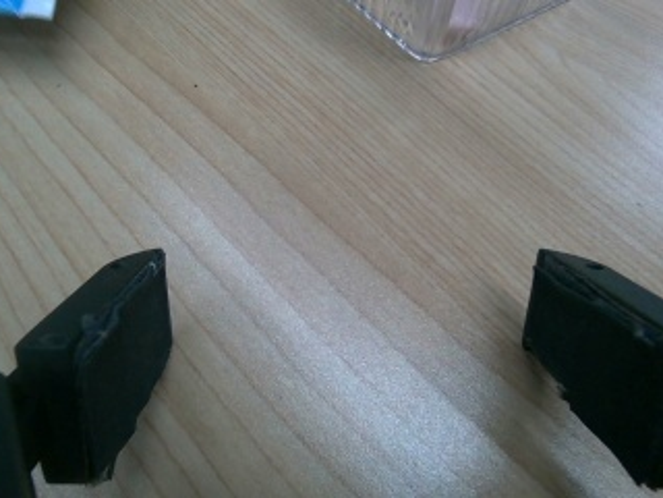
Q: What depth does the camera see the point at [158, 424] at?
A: 9.3 cm
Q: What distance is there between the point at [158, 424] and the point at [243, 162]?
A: 7.1 cm
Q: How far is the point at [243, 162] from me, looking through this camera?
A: 12.6 cm
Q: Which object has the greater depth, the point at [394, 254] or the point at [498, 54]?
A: the point at [498, 54]
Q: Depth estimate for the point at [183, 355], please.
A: 9.9 cm
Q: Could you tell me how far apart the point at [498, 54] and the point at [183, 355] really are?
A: 13.4 cm
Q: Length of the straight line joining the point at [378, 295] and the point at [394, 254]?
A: 1.2 cm
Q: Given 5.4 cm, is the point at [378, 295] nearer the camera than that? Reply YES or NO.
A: NO
